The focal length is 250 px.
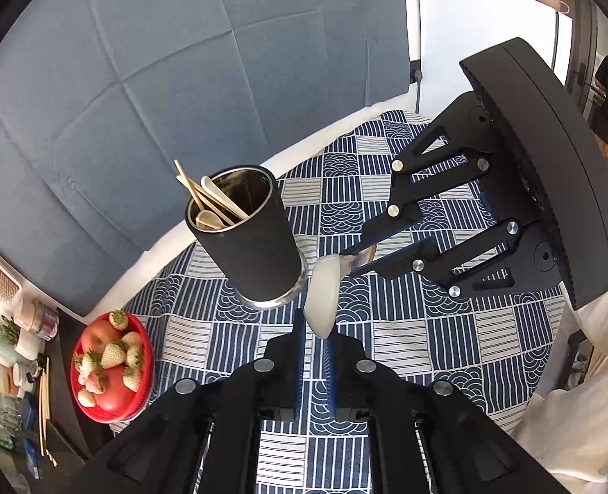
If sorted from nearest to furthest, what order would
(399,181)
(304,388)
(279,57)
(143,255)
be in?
(399,181) < (304,388) < (279,57) < (143,255)

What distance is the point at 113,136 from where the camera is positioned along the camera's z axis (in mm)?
290

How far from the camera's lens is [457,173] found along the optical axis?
119 millimetres

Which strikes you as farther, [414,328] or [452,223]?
[452,223]

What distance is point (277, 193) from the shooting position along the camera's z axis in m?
0.26

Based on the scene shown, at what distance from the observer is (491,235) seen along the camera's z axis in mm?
112

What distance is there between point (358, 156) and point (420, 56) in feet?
1.93

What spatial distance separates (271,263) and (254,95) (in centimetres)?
34.9

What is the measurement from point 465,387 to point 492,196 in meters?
0.26

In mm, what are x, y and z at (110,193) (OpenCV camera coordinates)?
(-340, -95, 339)

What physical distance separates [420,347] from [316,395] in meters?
0.14

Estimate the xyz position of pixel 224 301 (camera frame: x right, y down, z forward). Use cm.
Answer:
(-12.1, 8.2, 36.6)

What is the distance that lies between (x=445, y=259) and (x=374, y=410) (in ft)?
0.34

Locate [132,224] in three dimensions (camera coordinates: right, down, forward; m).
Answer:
(-0.329, -0.046, 0.404)

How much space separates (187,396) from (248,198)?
0.28 metres

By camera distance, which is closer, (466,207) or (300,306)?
(300,306)

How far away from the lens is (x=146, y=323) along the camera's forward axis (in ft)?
1.19

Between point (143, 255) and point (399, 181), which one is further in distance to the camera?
point (143, 255)

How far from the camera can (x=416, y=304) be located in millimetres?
314

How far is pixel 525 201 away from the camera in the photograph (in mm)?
94

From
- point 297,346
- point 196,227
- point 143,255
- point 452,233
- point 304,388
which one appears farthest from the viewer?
point 143,255

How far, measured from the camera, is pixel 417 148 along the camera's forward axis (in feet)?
0.44

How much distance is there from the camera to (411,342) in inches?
11.18
